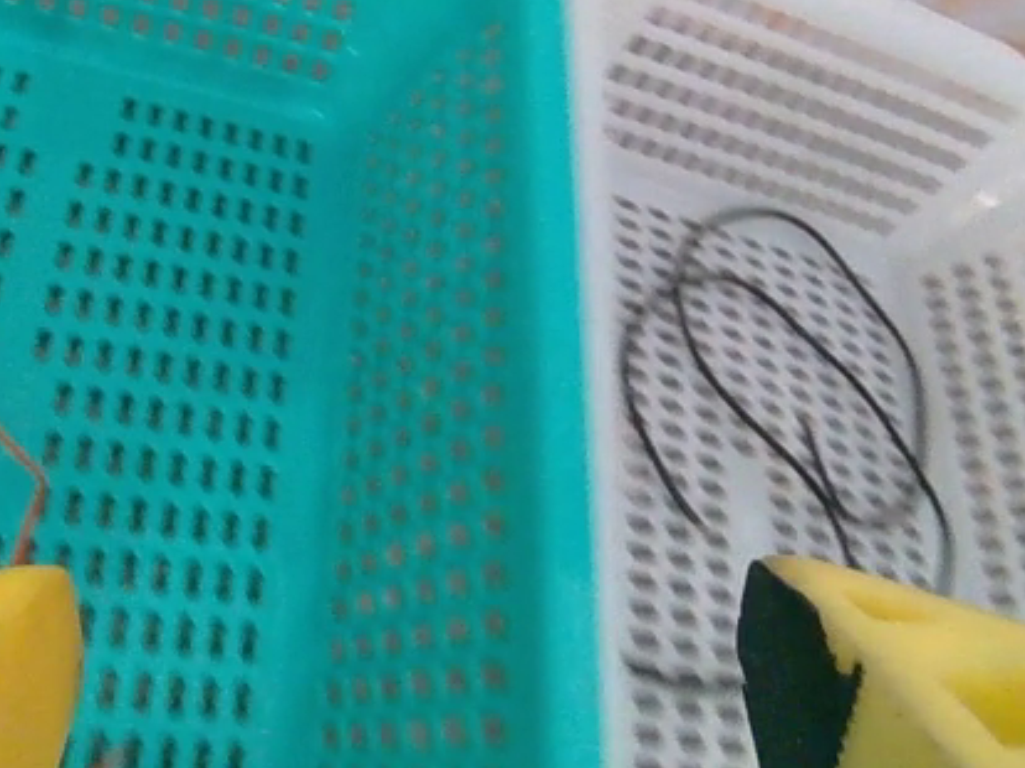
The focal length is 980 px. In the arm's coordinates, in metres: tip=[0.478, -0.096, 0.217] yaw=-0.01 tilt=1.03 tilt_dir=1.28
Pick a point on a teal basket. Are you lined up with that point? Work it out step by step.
Teal basket: pixel (63, 50)
Spot straight below the gripper: (99, 733)
Offset right in the picture ≈ -0.042 m
Offset up in the picture ≈ 0.211 m
Picture right, in the arm's axes = (cos(yaw), sin(yaw)) = (cos(-0.01), sin(-0.01)) = (1.000, -0.010)
Picture up, in the arm's axes = (-sin(yaw), cos(yaw)) = (0.010, 1.000)
Move = offset right * picture right + offset up * picture up = -0.042 * (1.000, -0.010) + 0.211 * (0.010, 1.000) = (-0.040, 0.211) m
Target = tip + move = (0.478, -0.096) + (-0.040, 0.211) = (0.438, 0.115) m
Length of the move = sqrt((-0.040)^2 + 0.211^2) = 0.215 m
Lined up (within 0.02 m)? 0.215 >= 0.02, so no
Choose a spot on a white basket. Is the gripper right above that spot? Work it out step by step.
White basket: pixel (743, 75)
Spot straight below the gripper: (99, 733)
Offset right in the picture ≈ 0.201 m
Offset up in the picture ≈ 0.228 m
Picture right, in the arm's axes = (cos(yaw), sin(yaw)) = (cos(-0.01), sin(-0.01)) = (1.000, -0.010)
Picture up, in the arm's axes = (-sin(yaw), cos(yaw)) = (0.010, 1.000)
Move = offset right * picture right + offset up * picture up = 0.201 * (1.000, -0.010) + 0.228 * (0.010, 1.000) = (0.203, 0.226) m
Target = tip + move = (0.478, -0.096) + (0.203, 0.226) = (0.681, 0.130) m
Length of the move = sqrt(0.203^2 + 0.226^2) = 0.304 m
Lined up (within 0.02 m)? 0.304 >= 0.02, so no
